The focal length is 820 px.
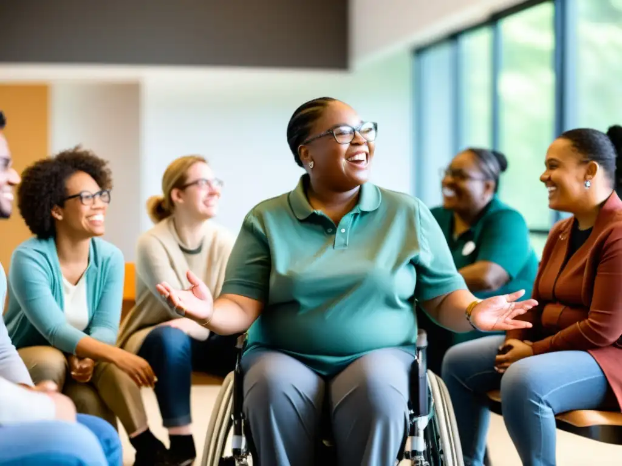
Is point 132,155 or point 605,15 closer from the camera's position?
point 605,15

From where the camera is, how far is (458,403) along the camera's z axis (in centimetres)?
270

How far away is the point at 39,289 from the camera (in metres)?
2.53

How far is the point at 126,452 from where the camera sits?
3301mm

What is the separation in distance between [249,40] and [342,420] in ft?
18.7

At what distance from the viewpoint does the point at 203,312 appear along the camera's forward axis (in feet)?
6.46

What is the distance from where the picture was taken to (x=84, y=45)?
7.00 m

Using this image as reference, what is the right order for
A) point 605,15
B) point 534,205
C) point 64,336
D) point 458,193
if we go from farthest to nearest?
point 534,205 → point 605,15 → point 458,193 → point 64,336

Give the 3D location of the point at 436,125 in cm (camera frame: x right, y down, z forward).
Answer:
(113, -97, 737)

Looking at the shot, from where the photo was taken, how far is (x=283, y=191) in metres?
7.69

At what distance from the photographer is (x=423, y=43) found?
7.25 metres

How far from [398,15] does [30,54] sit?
3.16 m

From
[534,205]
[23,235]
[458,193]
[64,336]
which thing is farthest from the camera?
[23,235]

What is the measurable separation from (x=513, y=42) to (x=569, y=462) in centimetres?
332

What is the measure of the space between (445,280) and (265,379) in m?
0.56

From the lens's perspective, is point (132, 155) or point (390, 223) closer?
point (390, 223)

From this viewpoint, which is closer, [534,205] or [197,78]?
[534,205]

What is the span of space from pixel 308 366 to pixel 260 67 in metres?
5.42

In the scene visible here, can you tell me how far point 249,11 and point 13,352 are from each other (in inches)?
228

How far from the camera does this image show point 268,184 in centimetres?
763

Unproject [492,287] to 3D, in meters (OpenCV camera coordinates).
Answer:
(0.66, 0.20, 2.96)

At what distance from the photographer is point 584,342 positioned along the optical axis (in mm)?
2279

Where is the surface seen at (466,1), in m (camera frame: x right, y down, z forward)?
(0.92, -1.37, 4.83)
